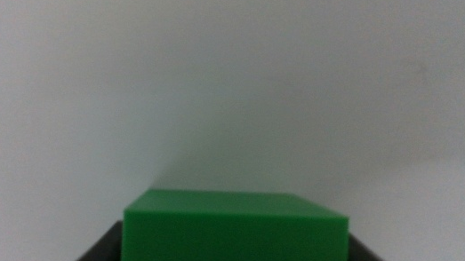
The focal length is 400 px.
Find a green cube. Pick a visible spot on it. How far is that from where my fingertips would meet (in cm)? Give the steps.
Where the fingertips would meet: pixel (223, 252), depth ≈ 11.9 cm
Green cube: pixel (223, 248), depth ≈ 9.4 cm
Forward = object depth - fingertip depth = 9.4 - 11.9 = -2.5 cm
Right of the fingertips ≈ -0.1 cm
Down from the fingertips ≈ -0.8 cm
Total distance = sqrt(forward^2 + right^2 + down^2) = sqrt((-2.5)^2 + (-0.1)^2 + (-0.8)^2) = 2.6 cm
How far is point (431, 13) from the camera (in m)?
0.145
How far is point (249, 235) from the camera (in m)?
0.094
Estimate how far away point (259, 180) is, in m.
0.142
